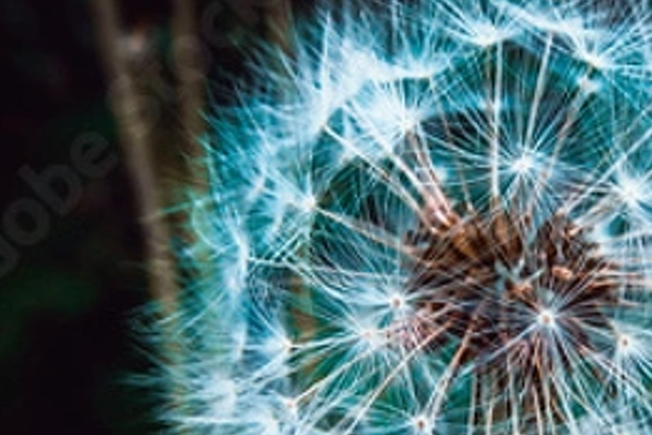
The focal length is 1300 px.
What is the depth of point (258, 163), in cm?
9.3
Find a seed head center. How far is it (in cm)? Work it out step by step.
Location: (508, 288)
Opposite edges: (408, 263), (608, 313)
Apparent size = √((608 - 408)² + (313 - 263)²) = 206 px
Actual size ≈ 1.4 cm
Distance = focal length · actual size / apparent size = 1300 · 1.4 / 206 = 8.8 cm
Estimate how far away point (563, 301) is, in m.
0.087
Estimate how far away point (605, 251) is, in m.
0.091
